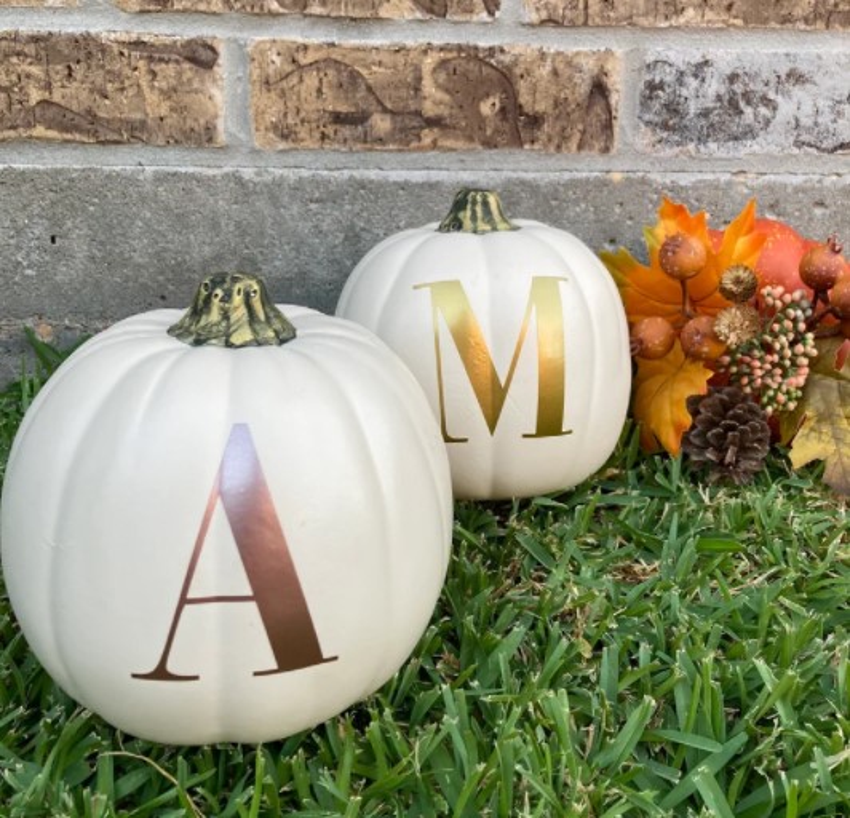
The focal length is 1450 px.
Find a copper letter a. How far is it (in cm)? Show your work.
Location: (256, 564)
Edges: (237, 424), (262, 673)
Size in pixels = √((262 − 237)² + (673 − 424)²) = 250 px
True size ≈ 9.7 cm
Distance from the camera = focal length × true size / size in pixels = 1450 × 9.7 / 250 = 56.3 cm
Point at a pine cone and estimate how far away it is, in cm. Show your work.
Location: (727, 433)
Edges: (708, 392), (748, 480)
Size in pixels = √((748 − 708)² + (480 − 392)²) = 97 px
True size ≈ 5.1 cm
Distance from the camera = focal length × true size / size in pixels = 1450 × 5.1 / 97 = 76.2 cm
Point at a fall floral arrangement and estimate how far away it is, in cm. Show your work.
Location: (740, 344)
Edges: (667, 200), (836, 491)
Size in pixels = √((836 − 667)² + (491 − 200)²) = 337 px
True size ≈ 17.9 cm
Distance from the camera = focal length × true size / size in pixels = 1450 × 17.9 / 337 = 77.0 cm
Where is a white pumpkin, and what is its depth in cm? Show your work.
Location: (504, 344)
Edges: (424, 229), (590, 472)
Size in pixels = √((590 − 424)² + (472 − 229)²) = 294 px
True size ≈ 14.3 cm
Distance from the camera = focal length × true size / size in pixels = 1450 × 14.3 / 294 = 70.5 cm
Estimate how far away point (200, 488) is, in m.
0.560
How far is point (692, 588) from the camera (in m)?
0.684
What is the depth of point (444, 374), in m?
0.696
